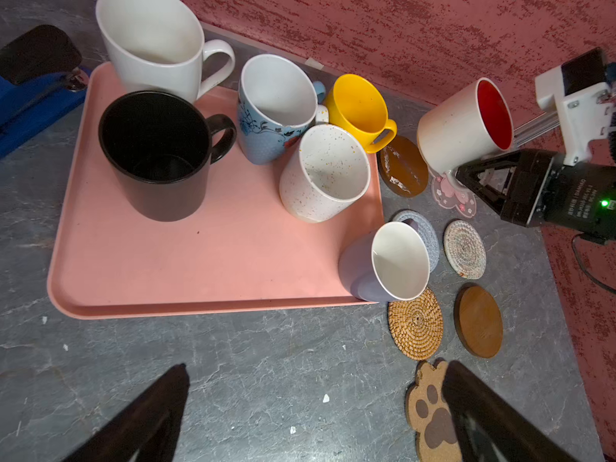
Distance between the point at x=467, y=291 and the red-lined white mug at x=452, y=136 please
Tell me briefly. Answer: About 0.269 metres.
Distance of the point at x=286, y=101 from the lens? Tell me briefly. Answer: 0.312 metres, roughly.
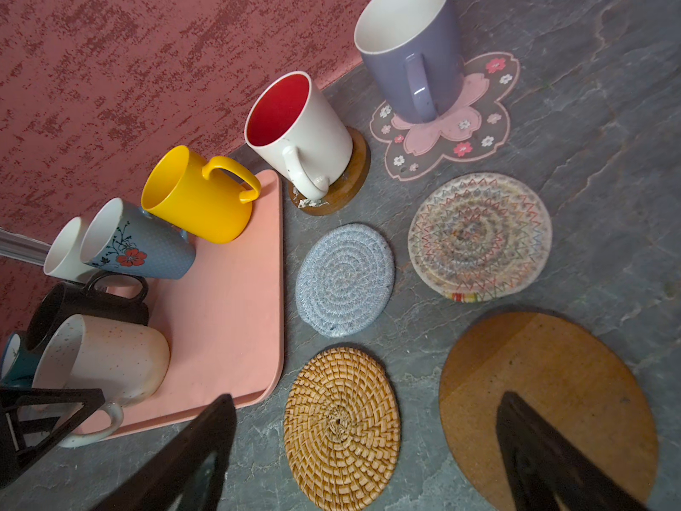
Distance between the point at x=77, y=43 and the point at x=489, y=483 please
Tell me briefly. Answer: About 0.590 metres.
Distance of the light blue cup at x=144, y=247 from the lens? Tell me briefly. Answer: 0.371 metres, roughly.
